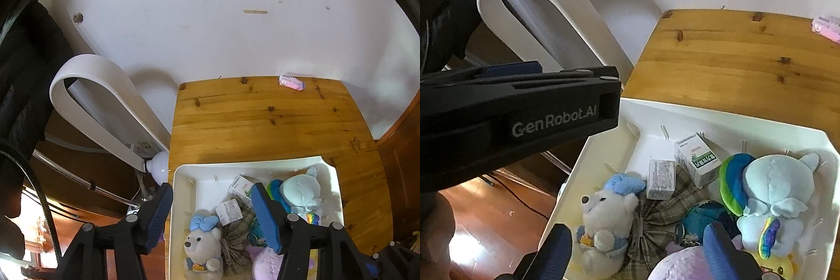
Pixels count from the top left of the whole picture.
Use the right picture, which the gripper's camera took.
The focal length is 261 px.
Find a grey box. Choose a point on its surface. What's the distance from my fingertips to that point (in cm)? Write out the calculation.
Where the fingertips would meet: pixel (636, 223), depth ≈ 12.9 cm
Grey box: pixel (660, 179), depth ≈ 30.4 cm
Ahead = object depth − fingertip depth = 30.4 − 12.9 = 17.5 cm
Right of the fingertips ≈ 2.9 cm
Down from the fingertips ≈ -0.4 cm
Distance = √(ahead² + right² + down²) = √(17.5² + 2.9² + (-0.4)²) = 17.7 cm
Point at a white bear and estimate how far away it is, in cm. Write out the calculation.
Pixel: (600, 226)
Opposite edges: (581, 216), (631, 230)
Apparent span = √((631 − 581)² + (230 − 216)²) = 52 px
Actual span ≈ 6.3 cm
Depth = focal length × actual span / apparent span = 261 × 6.3 / 52 = 31.6 cm
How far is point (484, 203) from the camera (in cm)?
148.3
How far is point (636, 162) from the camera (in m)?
0.39
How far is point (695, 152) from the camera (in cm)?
31.9
